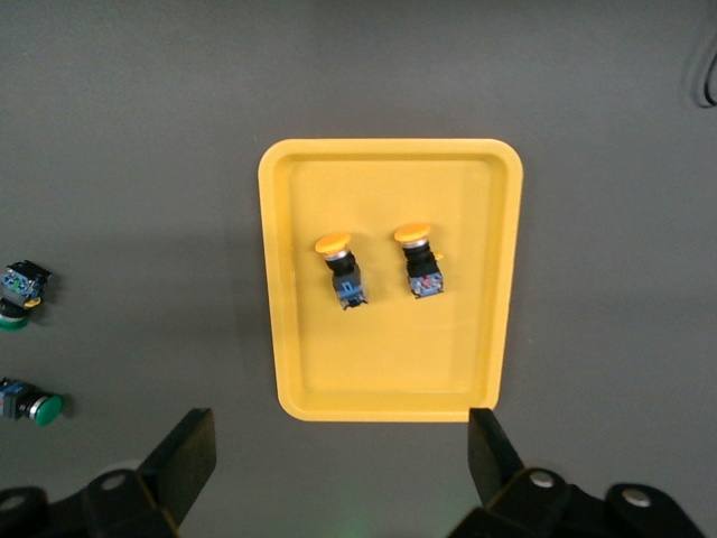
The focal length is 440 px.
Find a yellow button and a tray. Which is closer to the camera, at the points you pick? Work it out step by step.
Yellow button: pixel (332, 243), depth ≈ 45.2 cm
Tray: pixel (399, 358), depth ≈ 53.6 cm
Depths: 45.2 < 53.6
Closer: yellow button
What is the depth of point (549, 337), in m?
0.522
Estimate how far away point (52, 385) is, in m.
0.563
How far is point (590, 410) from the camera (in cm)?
55.4
